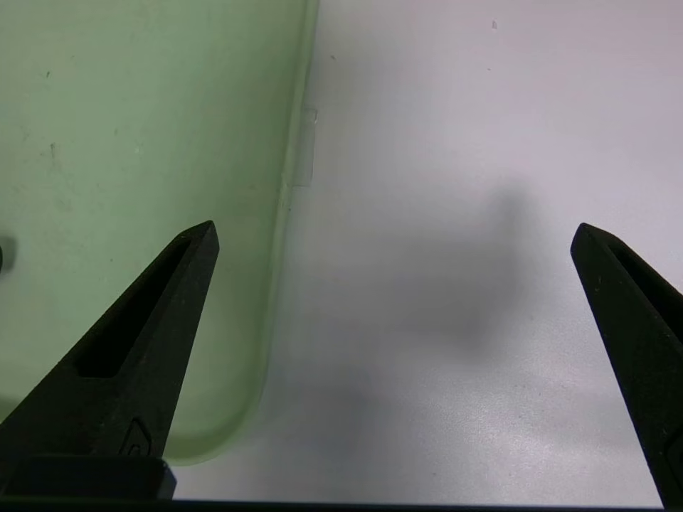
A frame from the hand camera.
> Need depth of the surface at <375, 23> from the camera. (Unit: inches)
7.1
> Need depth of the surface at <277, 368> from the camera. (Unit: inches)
7.2
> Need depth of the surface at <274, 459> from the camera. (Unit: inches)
7.2
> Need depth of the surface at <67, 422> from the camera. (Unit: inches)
2.6
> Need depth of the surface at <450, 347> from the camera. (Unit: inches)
6.8
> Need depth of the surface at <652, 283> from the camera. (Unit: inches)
3.6
